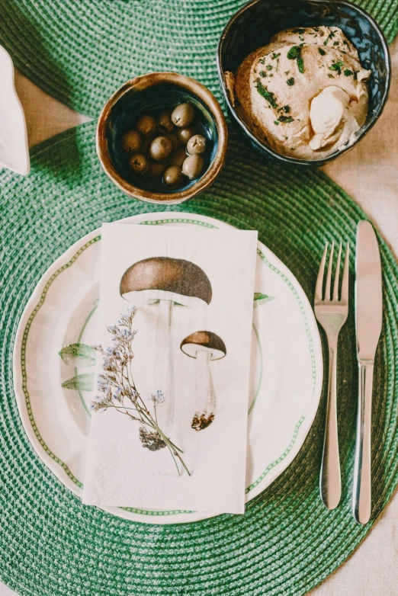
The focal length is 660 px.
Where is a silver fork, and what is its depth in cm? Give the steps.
Location: (332, 327)
Edge pixels: (330, 507), (332, 242)
Span in the image = √((332 − 330)² + (507 − 242)²) = 265 px
Real span ≈ 20.4 cm
Depth = focal length × real span / span in the image = 660 × 20.4 / 265 = 50.8 cm
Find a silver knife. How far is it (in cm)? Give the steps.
Location: (366, 360)
Edge pixels: (361, 523), (368, 223)
Span in the image = √((368 − 361)² + (523 − 223)²) = 300 px
Real span ≈ 23.4 cm
Depth = focal length × real span / span in the image = 660 × 23.4 / 300 = 51.5 cm
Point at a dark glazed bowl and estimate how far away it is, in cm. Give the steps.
Location: (152, 103)
Edge pixels: (108, 176), (209, 91)
Span in the image = √((209 − 108)² + (176 − 91)²) = 132 px
Real span ≈ 9.7 cm
Depth = focal length × real span / span in the image = 660 × 9.7 / 132 = 48.5 cm
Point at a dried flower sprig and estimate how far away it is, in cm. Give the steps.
Location: (126, 389)
Edge pixels: (107, 328), (178, 472)
Span in the image = √((178 − 107)² + (472 − 328)²) = 161 px
Real span ≈ 12.3 cm
Depth = focal length × real span / span in the image = 660 × 12.3 / 161 = 50.4 cm
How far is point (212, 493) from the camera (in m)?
0.497
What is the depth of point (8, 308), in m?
0.527
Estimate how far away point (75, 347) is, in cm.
51.6
